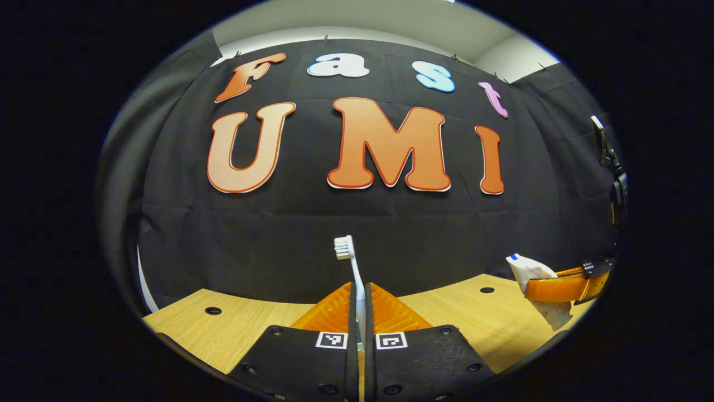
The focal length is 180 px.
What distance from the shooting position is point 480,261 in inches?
21.24

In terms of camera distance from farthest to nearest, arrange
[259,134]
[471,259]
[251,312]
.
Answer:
[471,259] > [259,134] > [251,312]

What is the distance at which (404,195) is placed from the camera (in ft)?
1.635

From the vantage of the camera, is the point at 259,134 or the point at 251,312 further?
the point at 259,134

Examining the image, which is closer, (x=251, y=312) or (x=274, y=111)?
(x=251, y=312)

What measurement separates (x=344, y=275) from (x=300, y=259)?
0.134m

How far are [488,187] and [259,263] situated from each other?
825mm

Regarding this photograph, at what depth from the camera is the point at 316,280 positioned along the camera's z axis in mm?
464

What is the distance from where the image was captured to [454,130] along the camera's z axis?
0.527 meters

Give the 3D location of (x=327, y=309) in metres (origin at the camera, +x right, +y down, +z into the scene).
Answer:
(-0.018, 0.074, 0.094)

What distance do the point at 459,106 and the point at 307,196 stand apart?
0.726 m

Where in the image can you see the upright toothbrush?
(351, 250)

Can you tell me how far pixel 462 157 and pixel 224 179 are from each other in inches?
30.92

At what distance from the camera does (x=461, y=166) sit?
521mm

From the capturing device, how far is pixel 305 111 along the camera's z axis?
1.553 feet

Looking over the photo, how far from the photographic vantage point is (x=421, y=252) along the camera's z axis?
1.651 feet

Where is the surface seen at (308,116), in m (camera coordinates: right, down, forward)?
(-0.149, -0.308, 0.473)

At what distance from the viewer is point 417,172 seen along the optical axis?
0.498m
